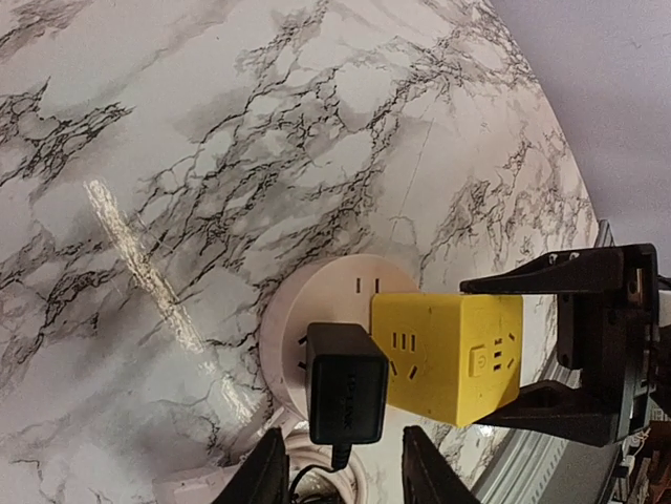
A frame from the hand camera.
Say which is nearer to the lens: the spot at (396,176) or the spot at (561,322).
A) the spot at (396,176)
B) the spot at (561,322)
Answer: B
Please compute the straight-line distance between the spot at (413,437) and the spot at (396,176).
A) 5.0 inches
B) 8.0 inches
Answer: B
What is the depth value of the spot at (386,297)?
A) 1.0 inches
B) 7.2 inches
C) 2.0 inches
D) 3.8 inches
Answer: B
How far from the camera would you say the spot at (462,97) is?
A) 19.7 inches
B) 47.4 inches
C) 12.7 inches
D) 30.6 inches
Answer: C
